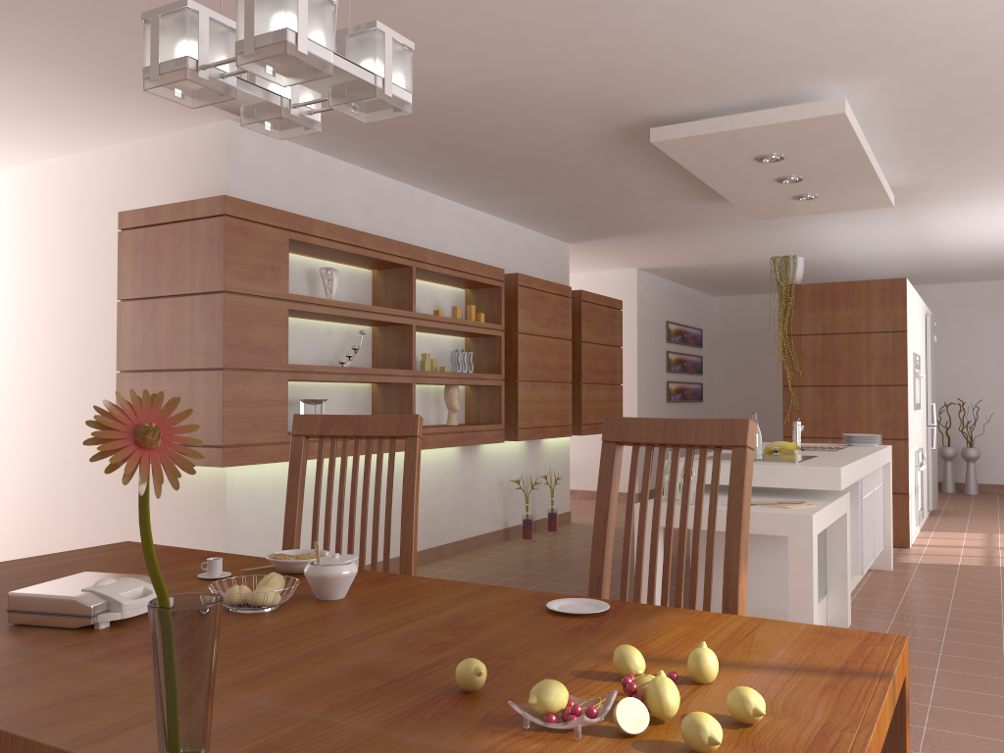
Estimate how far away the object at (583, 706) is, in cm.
96.3
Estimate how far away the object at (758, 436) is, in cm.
422.0
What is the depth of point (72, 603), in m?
1.415
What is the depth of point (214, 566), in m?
1.738
